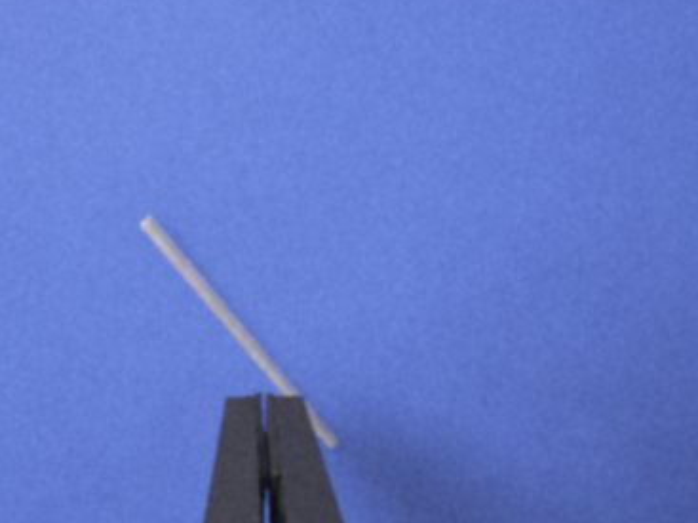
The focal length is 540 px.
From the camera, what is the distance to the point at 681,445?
164 mm

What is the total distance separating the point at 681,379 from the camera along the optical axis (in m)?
0.152

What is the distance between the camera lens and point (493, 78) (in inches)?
4.30

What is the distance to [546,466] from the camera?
161mm

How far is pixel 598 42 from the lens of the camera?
11.0cm
